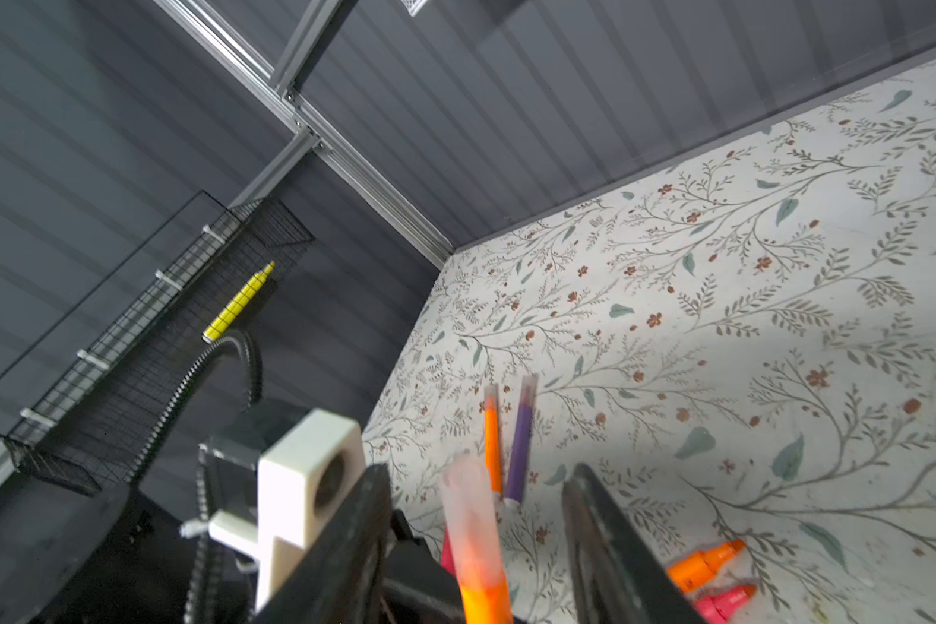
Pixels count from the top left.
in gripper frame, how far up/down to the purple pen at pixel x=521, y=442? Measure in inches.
down 10.6
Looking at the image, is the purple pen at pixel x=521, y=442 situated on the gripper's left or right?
right
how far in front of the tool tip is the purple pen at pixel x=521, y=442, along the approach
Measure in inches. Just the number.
9.3
